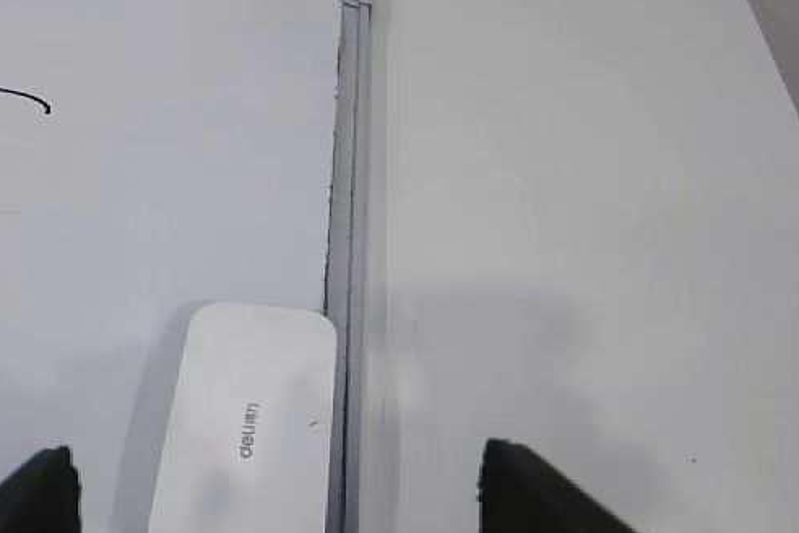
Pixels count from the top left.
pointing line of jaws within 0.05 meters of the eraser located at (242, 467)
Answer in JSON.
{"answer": false}

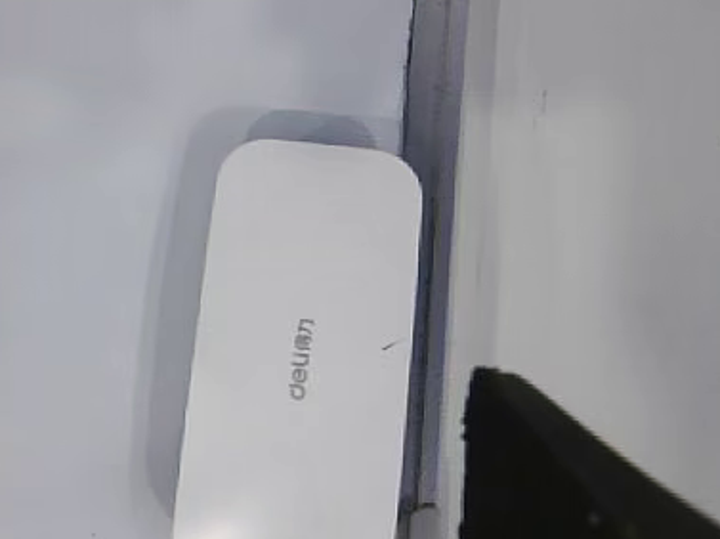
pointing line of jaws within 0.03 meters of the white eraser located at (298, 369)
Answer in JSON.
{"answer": false}

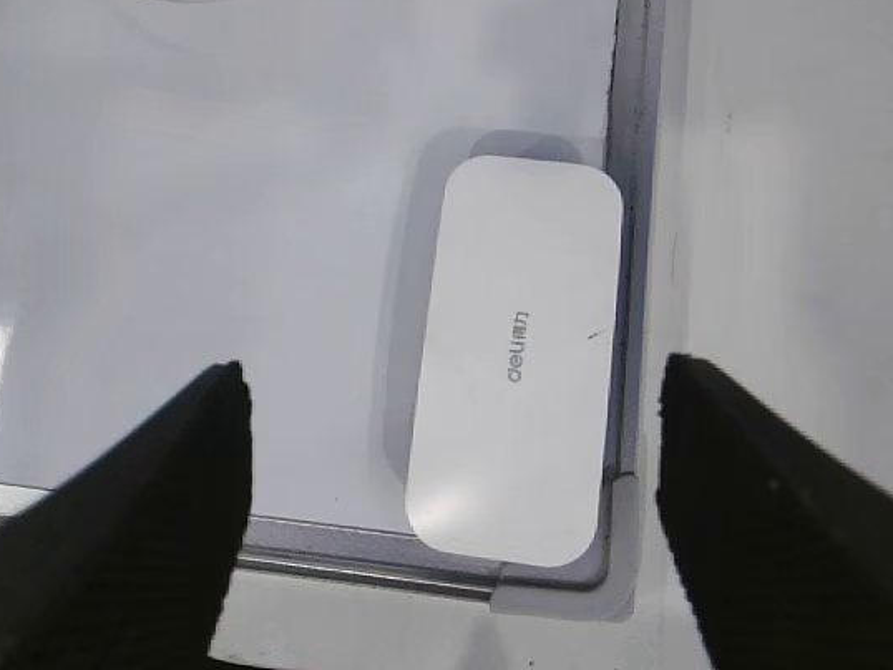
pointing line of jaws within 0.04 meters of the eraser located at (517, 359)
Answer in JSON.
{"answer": false}

